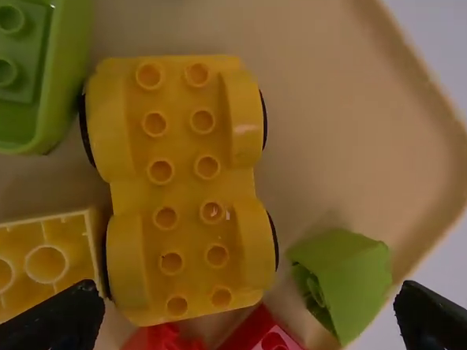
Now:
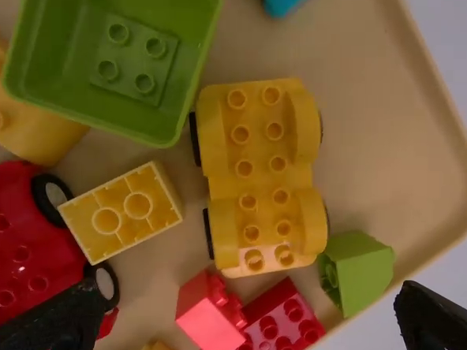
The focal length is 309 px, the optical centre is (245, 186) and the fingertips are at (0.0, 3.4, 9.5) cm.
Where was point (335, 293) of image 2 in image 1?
[325, 315]
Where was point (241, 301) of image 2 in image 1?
out of view
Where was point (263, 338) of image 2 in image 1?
out of view
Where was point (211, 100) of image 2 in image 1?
[110, 76]
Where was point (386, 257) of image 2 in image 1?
[378, 256]
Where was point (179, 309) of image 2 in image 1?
out of view
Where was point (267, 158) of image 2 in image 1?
[193, 157]
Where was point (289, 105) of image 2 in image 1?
[222, 88]
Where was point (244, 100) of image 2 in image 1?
[160, 78]
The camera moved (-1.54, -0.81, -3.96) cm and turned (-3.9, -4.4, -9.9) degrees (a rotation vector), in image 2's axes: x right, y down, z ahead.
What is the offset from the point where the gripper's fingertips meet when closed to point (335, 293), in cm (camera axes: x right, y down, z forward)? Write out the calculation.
Same point in image 1: (325, 315)
Lens distortion: small
With the camera's turn undone = (325, 315) rotated by (3.9, 4.4, 9.9) degrees = (327, 307)
Shift in y = 307 − 293 = 14 px
Pixels from centre = 307 − 186 = 121 px
Depth = (focal length × move down − pixels from centre × move ahead) ÷ shift = (309 × (-0.81) − 121 × (-3.96)) ÷ 14 = (-250.29 − (-479.16)) ÷ 14 = 228.87 ÷ 14 = 16.3 cm
Right of the camera = (x − centre x) × depth ÷ focal length = (335 − 245) × 16.3 ÷ 309 = 4.7 cm
Down from the camera = (y − centre y) × depth ÷ focal length = (293 − 186) × 16.3 ÷ 309 = 5.6 cm
From the fingertips = (right, down, depth) − fingertips = (4.7, 5.6, 16.3) − (0.0, 3.4, 9.5) = (4.7, 2.2, 6.8) cm
Between the fingers? no
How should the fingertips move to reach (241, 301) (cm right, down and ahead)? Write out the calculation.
Same point in image 1: out of view, so can't triangulate
Estimated depth ≈ 18.2 cm
Right of the camera = (x − centre x) × depth ÷ focal length = (241 − 245) × 18.2 ÷ 309 = -0.2 cm
Down from the camera = (y − centre y) × depth ÷ focal length = (301 − 186) × 18.2 ÷ 309 = 6.8 cm
From the fingertips = (right, down, depth) − fingertips = (-0.2, 6.8, 18.2) − (0.0, 3.4, 9.5) = (-0.2, 3.4, 8.7) cm
Between the fingers? no
